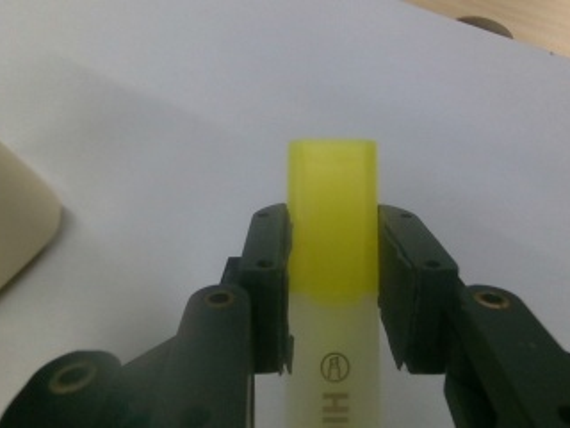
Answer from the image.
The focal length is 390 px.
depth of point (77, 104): 23.4 cm.
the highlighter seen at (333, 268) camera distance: 9.3 cm.
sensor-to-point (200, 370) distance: 5.4 cm.
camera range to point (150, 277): 17.9 cm.
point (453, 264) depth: 7.4 cm.
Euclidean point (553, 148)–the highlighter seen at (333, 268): 17.3 cm.
